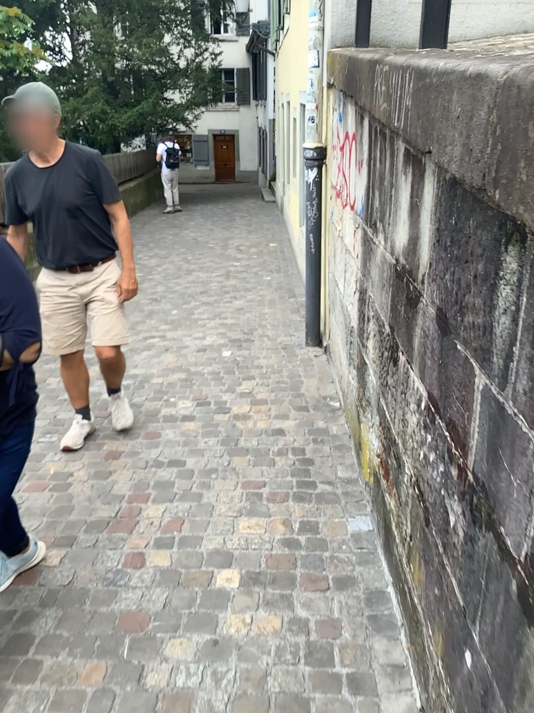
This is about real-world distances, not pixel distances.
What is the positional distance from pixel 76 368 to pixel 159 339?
1874mm

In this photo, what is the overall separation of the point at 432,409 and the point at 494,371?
0.41 metres

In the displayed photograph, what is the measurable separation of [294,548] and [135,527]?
0.63 meters

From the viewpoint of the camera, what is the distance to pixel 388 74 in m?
1.55

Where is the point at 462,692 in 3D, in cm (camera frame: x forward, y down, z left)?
(122, 64, -37)

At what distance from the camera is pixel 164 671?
1.77 m

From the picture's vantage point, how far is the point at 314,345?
4603mm

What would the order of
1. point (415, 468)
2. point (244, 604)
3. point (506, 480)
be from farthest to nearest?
point (244, 604) > point (415, 468) > point (506, 480)

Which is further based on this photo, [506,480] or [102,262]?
[102,262]

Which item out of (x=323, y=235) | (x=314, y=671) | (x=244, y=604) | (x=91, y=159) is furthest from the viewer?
(x=323, y=235)

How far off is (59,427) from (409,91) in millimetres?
2726

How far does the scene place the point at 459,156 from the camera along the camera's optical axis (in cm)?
100

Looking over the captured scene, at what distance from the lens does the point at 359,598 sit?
2.03 m

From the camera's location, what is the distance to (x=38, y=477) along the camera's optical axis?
286 centimetres

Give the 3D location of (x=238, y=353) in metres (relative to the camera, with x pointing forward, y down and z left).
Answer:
(4.44, -0.02, 0.20)

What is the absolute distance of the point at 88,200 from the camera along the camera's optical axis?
2.77 metres

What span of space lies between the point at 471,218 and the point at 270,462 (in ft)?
6.43

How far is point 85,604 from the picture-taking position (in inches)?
80.4

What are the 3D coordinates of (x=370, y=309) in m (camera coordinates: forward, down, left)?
(2.37, -0.18, -0.39)

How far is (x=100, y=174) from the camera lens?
2.78m

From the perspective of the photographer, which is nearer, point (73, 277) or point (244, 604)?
point (244, 604)

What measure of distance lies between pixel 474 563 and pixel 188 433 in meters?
2.24

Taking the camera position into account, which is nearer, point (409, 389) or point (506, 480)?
point (506, 480)
